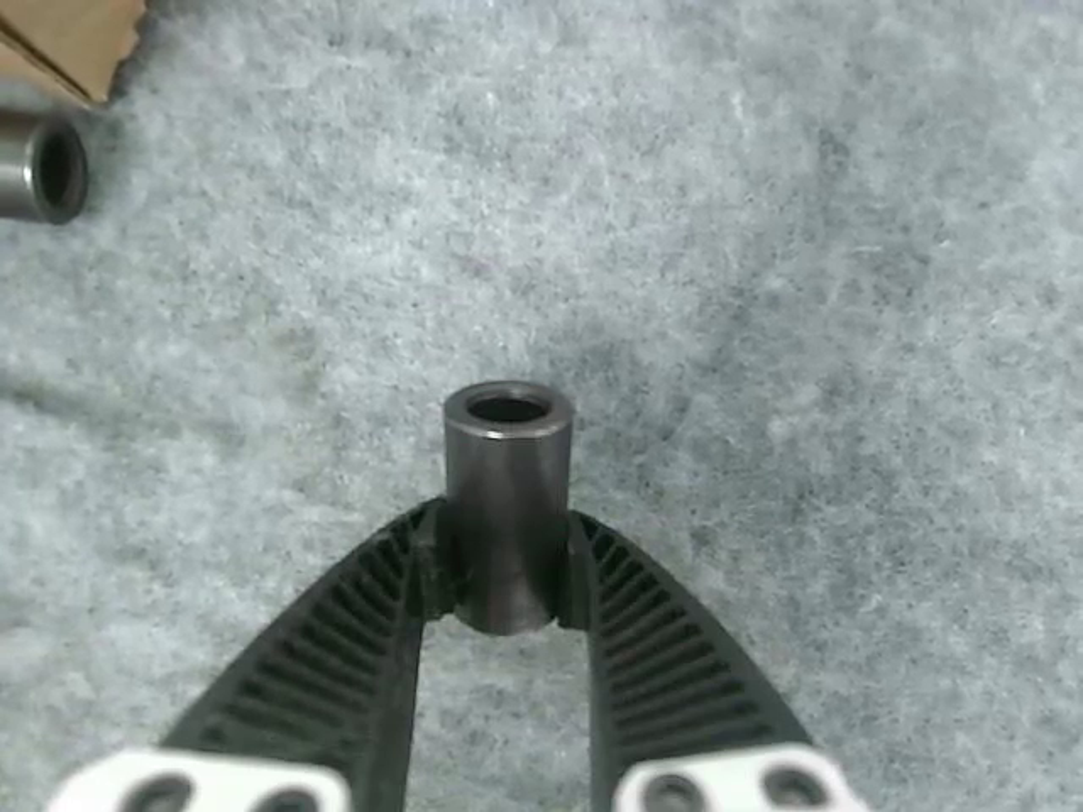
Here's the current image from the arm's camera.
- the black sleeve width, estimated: 0.018 m
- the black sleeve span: 0.041 m
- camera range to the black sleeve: 0.113 m
